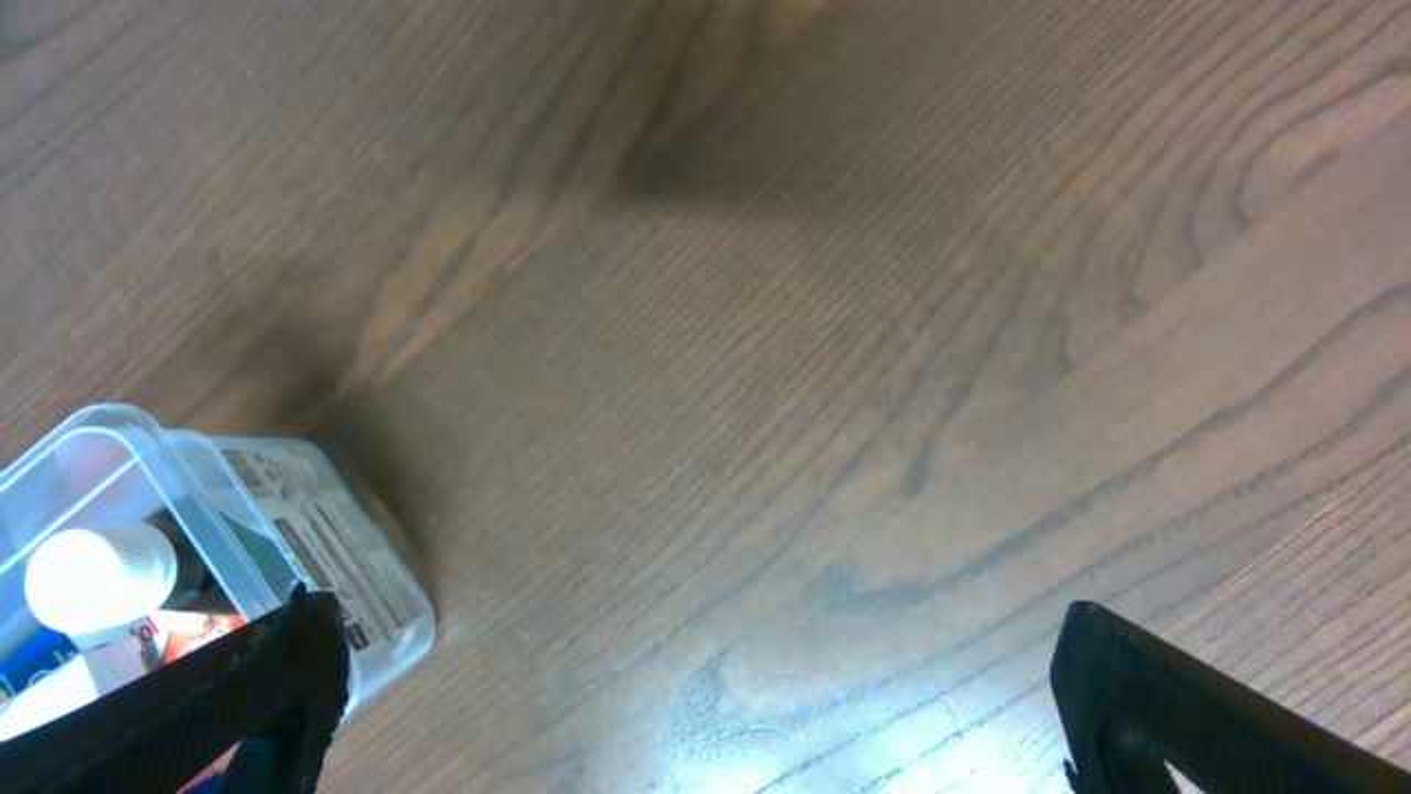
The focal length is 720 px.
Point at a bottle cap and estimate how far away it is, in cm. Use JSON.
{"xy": [100, 574], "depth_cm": 19.8}
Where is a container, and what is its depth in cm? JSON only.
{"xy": [256, 497], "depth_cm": 24.5}
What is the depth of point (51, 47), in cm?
33.2
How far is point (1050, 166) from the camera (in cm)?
27.9
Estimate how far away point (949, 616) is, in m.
0.279
